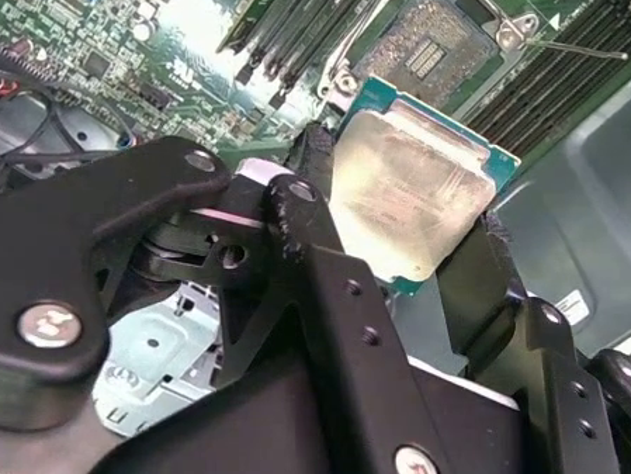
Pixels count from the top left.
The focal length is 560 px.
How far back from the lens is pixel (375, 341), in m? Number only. 0.079
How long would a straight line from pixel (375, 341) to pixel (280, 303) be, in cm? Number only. 2.1
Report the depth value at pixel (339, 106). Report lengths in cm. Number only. 29.8
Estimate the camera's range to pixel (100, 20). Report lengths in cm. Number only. 28.9
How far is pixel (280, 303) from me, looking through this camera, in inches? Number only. 3.7
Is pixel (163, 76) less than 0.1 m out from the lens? no
